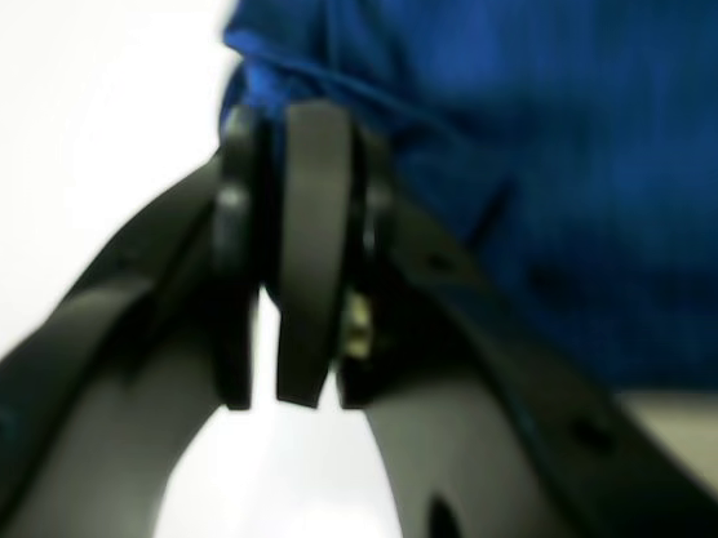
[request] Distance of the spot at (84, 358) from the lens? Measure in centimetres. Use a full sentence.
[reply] Judging by eye, the spot at (84, 358) is 6.9 centimetres from the camera.
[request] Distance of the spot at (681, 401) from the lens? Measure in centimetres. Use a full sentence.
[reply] Judging by eye, the spot at (681, 401) is 15.8 centimetres from the camera.
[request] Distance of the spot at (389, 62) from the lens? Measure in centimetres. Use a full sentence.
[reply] Judging by eye, the spot at (389, 62) is 17.9 centimetres from the camera.
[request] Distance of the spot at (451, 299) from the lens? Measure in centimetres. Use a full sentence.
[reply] Judging by eye, the spot at (451, 299) is 8.2 centimetres from the camera.
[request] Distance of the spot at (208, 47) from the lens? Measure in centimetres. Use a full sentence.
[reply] Judging by eye, the spot at (208, 47) is 20.6 centimetres from the camera.
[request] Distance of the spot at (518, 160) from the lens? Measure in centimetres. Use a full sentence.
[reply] Judging by eye, the spot at (518, 160) is 16.9 centimetres from the camera.
